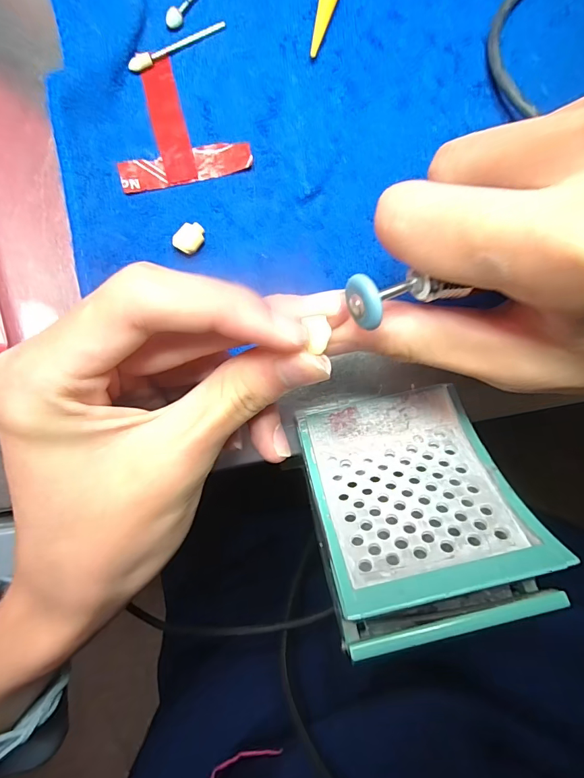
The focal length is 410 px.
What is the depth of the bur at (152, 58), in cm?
18.2
